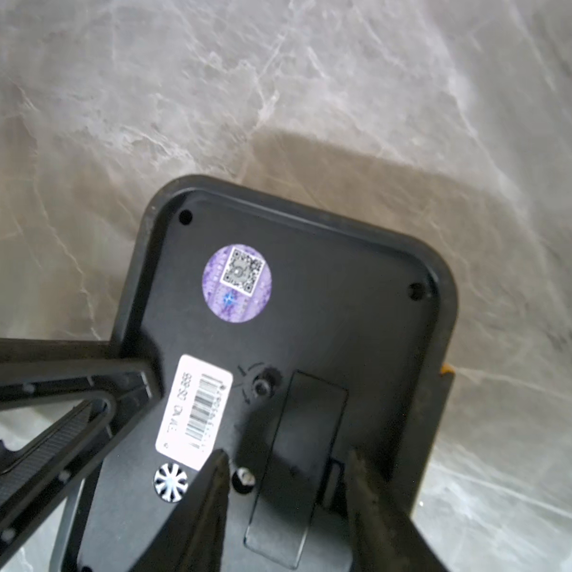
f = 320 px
Query: The gripper needs to line up with the round purple sticker at 235,277; what side-to-side move does that take?
Result: left 18 mm
Query: How far up or down in the gripper frame must the TCP shift to be aligned with the round purple sticker at 235,277?
(A) up 41 mm (B) down 41 mm
Result: (A)
Query: Let me know the depth of the round purple sticker at 235,277.
(A) 168 mm (B) 109 mm (C) 260 mm (D) 71 mm
Result: (B)
